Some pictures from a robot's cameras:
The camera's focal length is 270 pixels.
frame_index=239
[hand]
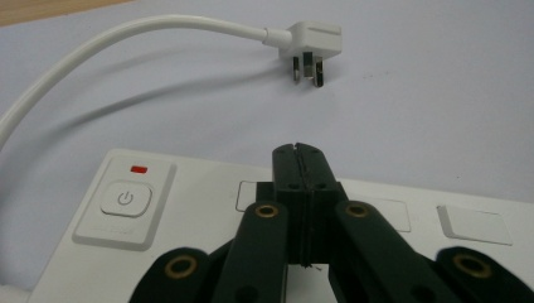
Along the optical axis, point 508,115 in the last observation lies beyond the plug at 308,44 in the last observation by 1.1in.
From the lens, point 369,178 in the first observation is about 6.1in away.
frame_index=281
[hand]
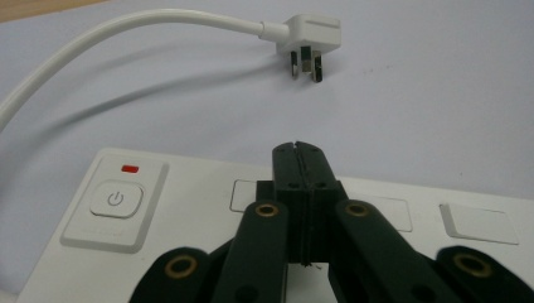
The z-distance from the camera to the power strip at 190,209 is 4.2in.
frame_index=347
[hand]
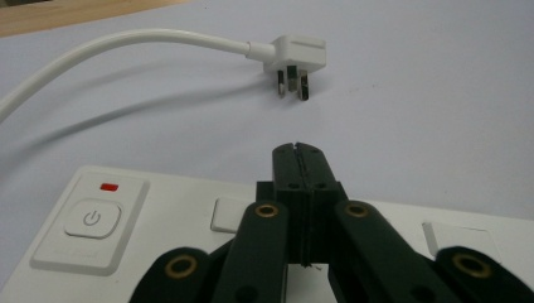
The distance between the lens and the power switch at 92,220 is 4.0in.
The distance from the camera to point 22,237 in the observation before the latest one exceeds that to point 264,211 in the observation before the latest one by 1.9in.
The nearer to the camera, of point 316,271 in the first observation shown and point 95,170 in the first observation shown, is point 316,271 in the first observation shown.
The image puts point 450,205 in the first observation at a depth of 4.8in.
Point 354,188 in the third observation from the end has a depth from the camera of 4.8in.
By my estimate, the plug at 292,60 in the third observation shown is 6.7in from the camera.
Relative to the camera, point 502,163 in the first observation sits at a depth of 6.7in.
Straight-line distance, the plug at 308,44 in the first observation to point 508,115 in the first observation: 6.2in.
